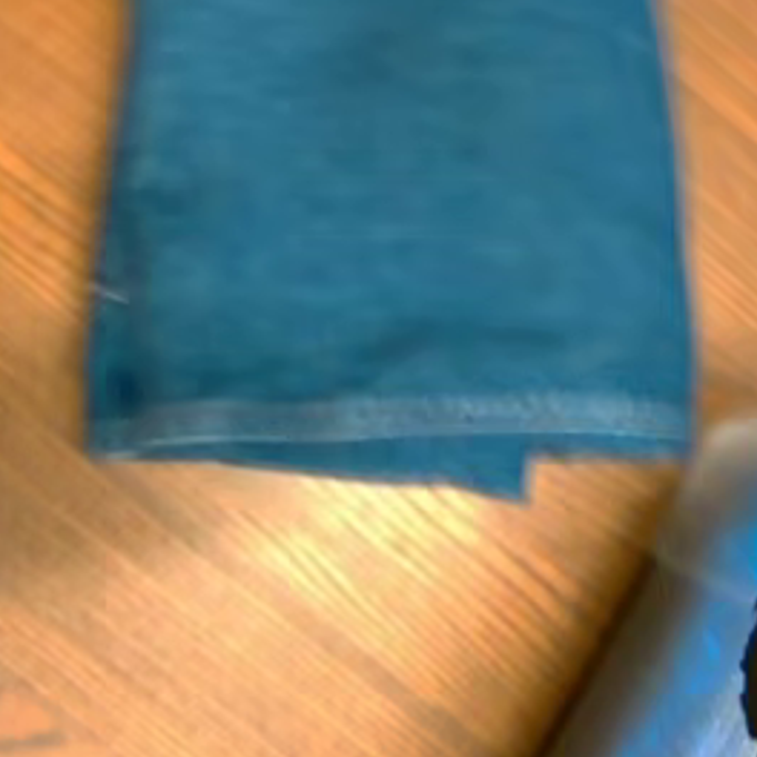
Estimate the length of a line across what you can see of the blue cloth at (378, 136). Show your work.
Real size ≈ 20.0 cm
Endpoints: (118, 136), (669, 136)
Apparent size = 669 − 118 = 551 px
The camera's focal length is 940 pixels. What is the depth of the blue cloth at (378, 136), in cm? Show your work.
Distance from the camera = focal length × real size / apparent size = 940 × 20.0 / 551 = 34.1 cm
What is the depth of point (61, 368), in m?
0.360
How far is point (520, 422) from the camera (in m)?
0.314
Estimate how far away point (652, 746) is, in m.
0.337
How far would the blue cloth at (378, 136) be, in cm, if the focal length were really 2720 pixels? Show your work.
Distance from the camera = focal length × real size / apparent size = 2720 × 20.0 / 551 = 98.7 cm
